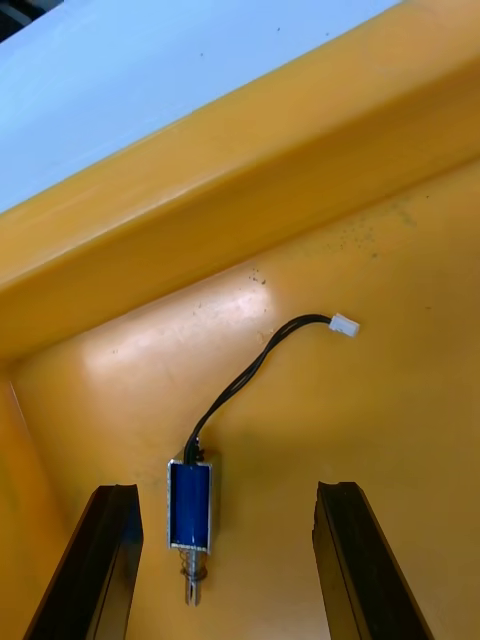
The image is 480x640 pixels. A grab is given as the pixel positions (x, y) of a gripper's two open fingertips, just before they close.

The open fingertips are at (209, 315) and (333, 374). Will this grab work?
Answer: No

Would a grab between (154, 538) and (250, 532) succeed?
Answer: Yes

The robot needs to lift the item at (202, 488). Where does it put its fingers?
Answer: [[149, 448], [257, 486]]

